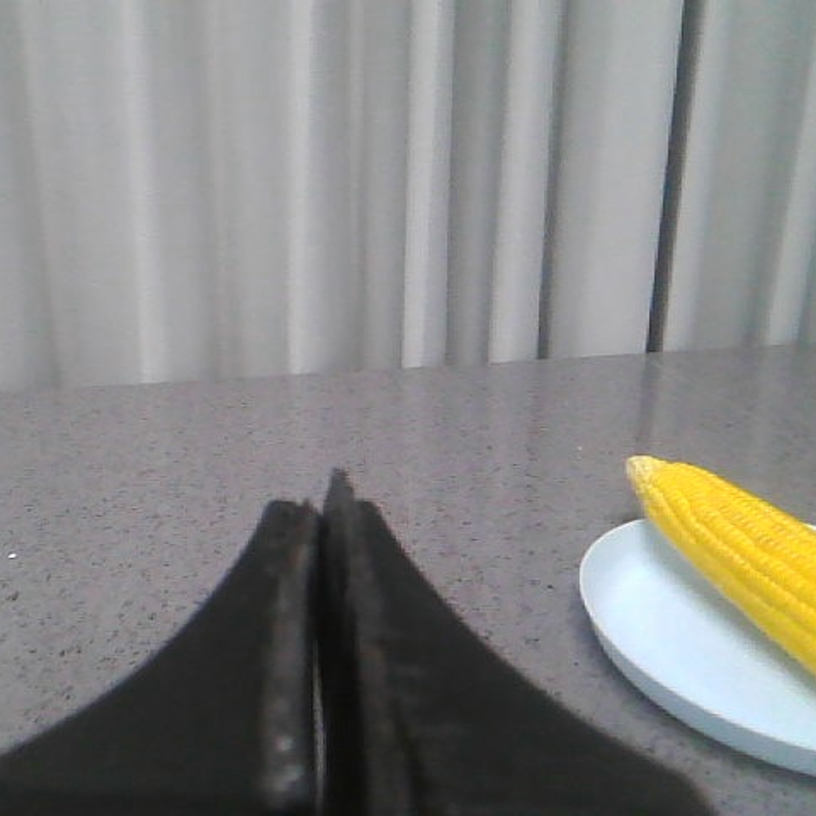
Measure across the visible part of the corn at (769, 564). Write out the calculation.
Actual span ≈ 4.9 cm
Opposite edges: (734, 604), (806, 524)
Apparent span = √((806 - 734)² + (604 - 524)²) = 108 px
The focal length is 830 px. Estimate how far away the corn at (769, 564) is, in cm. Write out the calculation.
Distance = focal length × actual span / apparent span = 830 × 4.9 / 108 = 37.7 cm
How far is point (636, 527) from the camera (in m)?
0.441
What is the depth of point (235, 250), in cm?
73.3
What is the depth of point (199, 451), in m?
0.593
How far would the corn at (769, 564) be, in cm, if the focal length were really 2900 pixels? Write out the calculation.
Distance = focal length × actual span / apparent span = 2900 × 4.9 / 108 = 131.6 cm
